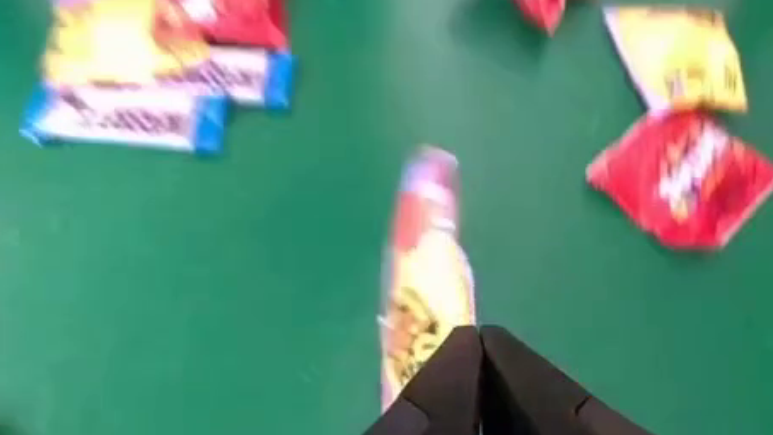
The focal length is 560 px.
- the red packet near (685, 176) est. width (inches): 2.9
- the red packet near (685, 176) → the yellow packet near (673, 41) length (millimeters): 87
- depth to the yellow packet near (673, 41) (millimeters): 310
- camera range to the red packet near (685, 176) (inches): 11.0
